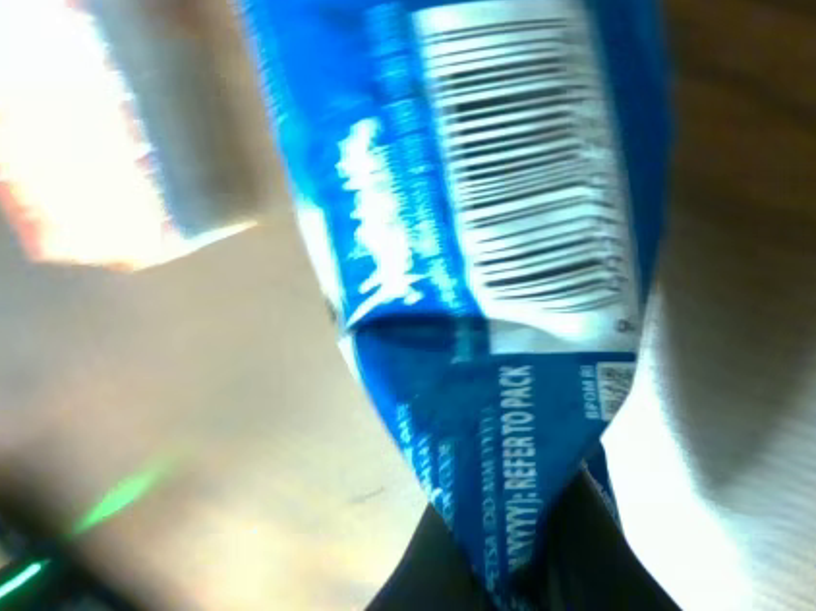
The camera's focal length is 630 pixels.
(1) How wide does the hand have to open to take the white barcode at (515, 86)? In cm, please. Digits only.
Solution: 1.7
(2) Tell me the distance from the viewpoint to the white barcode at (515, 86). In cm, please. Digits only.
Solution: 6.1
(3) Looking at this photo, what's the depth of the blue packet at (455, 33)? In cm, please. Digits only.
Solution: 5.9
